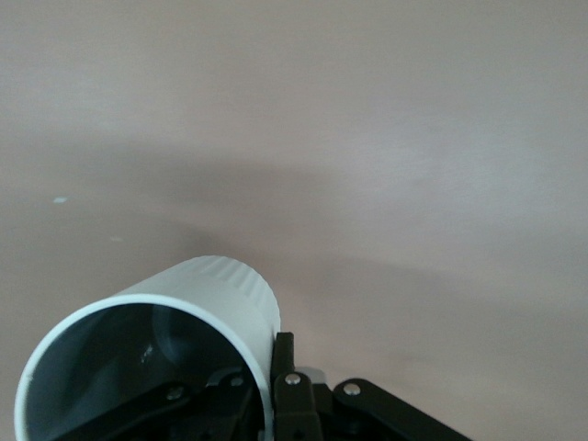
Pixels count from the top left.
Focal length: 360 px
Q1. So which is further, the cup near column 198, row 299 or the spot at pixel column 353, row 390? If it isn't there, say "not visible".
A1. the cup near column 198, row 299

Q2. What depth would a depth sensor at the camera report for the spot at pixel column 9, row 193? No need to be exact. Write numbers in words.
A2. thirty-two centimetres

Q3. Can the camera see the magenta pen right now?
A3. no

